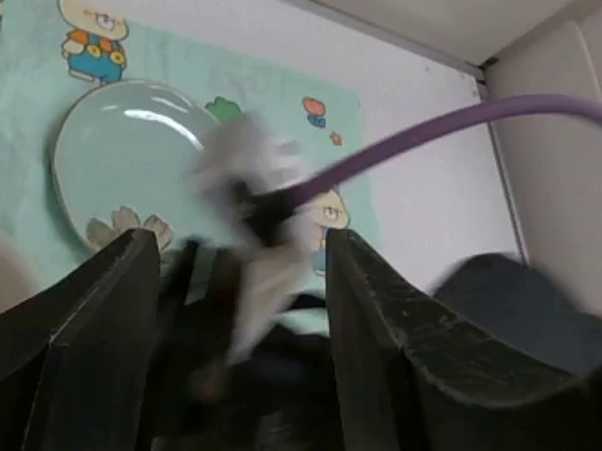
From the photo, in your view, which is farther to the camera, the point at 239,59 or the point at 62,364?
the point at 239,59

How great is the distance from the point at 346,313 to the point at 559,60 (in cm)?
102.3

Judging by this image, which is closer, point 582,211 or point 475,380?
point 475,380

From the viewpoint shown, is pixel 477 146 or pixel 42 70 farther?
pixel 477 146

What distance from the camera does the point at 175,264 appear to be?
28.2 centimetres

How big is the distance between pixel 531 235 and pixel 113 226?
0.650 meters

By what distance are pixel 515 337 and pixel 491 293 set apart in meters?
0.016

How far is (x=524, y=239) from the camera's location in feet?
3.399

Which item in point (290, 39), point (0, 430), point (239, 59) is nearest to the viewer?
point (0, 430)

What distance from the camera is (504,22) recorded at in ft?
3.350

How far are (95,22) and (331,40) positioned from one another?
12.91 inches

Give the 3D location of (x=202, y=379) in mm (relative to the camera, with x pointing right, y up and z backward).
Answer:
(-34, -52, -249)

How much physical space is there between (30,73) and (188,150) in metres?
0.160

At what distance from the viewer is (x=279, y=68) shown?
0.799 meters

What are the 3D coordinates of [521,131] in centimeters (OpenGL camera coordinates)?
(32.6, 14.1, -106.6)

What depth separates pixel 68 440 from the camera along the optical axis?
0.085m

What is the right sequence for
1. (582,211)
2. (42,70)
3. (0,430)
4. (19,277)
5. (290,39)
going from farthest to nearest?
(582,211) > (290,39) > (42,70) > (19,277) > (0,430)

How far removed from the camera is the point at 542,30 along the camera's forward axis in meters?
1.044

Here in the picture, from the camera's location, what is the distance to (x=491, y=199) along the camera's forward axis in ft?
3.223

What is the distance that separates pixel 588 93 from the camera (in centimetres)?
98.6

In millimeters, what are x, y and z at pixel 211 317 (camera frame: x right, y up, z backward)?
(-33, -33, -262)

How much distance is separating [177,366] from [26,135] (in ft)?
1.299

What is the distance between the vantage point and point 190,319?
260 millimetres
